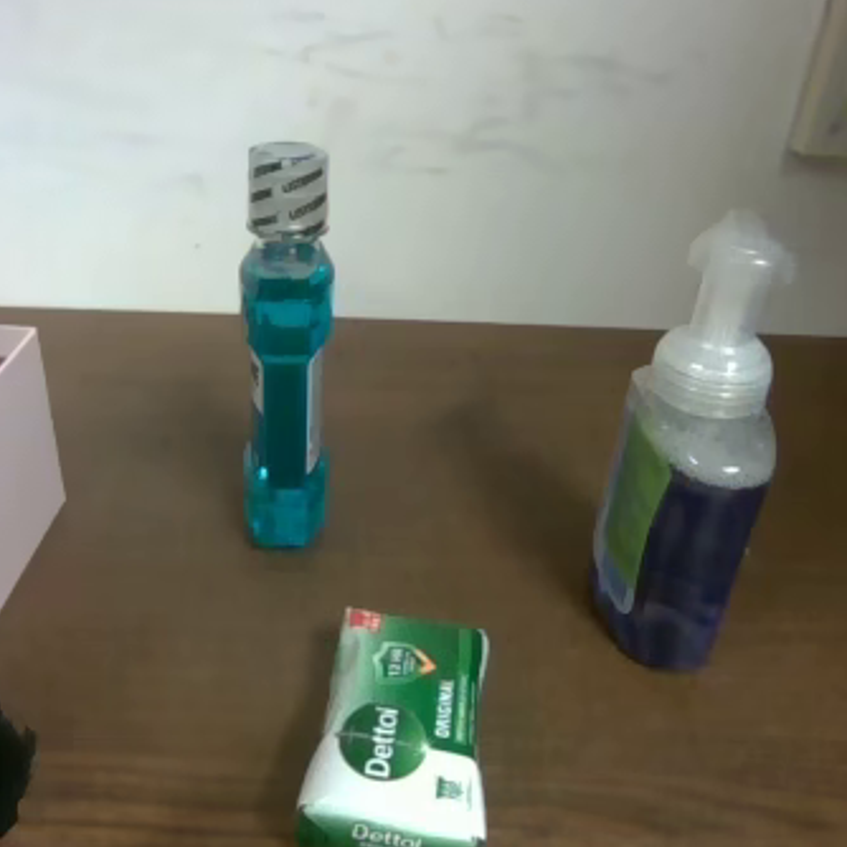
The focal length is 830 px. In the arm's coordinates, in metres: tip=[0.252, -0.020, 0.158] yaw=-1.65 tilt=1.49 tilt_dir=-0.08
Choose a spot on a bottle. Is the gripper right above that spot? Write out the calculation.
Bottle: pixel (696, 457)
Going straight down, the gripper lands: below the picture
Gap right in the picture ≈ 0.111 m
Gap up in the picture ≈ 0.185 m
Picture right, in the arm's axes = (cos(yaw), sin(yaw)) = (cos(-1.65), sin(-1.65)) = (-0.079, -0.997)
Picture up, in the arm's axes = (-sin(yaw), cos(yaw)) = (0.997, -0.079)
Move = gap right × picture right + gap up × picture up = 0.111 × (-0.079, -0.997) + 0.185 × (0.997, -0.079) = (0.176, -0.125) m
New position = tip + move = (0.252, -0.020) + (0.176, -0.125) = (0.428, -0.145) m
Distance to move = √(0.176² + (-0.125)²) = 0.216 m
Lined up (within 0.02 m)? 0.216 ≥ 0.02, so no
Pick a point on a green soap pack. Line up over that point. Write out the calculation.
Green soap pack: pixel (391, 797)
Going straight down, the gripper lands: below the picture
Gap right in the picture ≈ 0.007 m
Gap up in the picture ≈ 0.091 m
Picture right, in the arm's axes = (cos(yaw), sin(yaw)) = (cos(-1.65), sin(-1.65)) = (-0.079, -0.997)
Picture up, in the arm's axes = (-sin(yaw), cos(yaw)) = (0.997, -0.079)
Move = gap right × picture right + gap up × picture up = 0.007 × (-0.079, -0.997) + 0.091 × (0.997, -0.079) = (0.090, -0.014) m
New position = tip + move = (0.252, -0.020) + (0.090, -0.014) = (0.342, -0.034) m
Distance to move = √(0.090² + (-0.014)²) = 0.091 m
Already lined up (within 0.02 m)? 0.091 ≥ 0.02, so no
